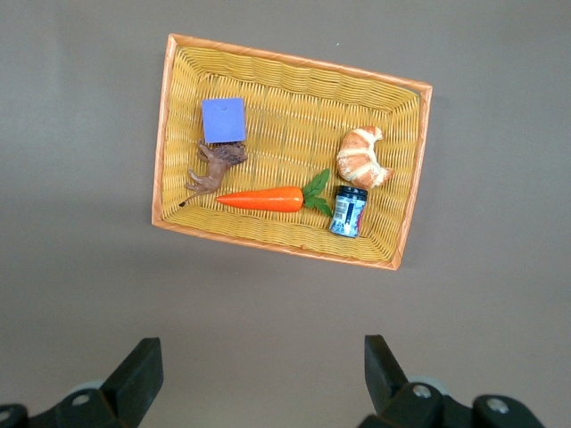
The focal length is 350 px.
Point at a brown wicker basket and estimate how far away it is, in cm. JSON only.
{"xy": [304, 102], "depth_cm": 56.2}
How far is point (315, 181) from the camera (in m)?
0.56
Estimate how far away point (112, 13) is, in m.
0.54
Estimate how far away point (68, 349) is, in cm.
60.4
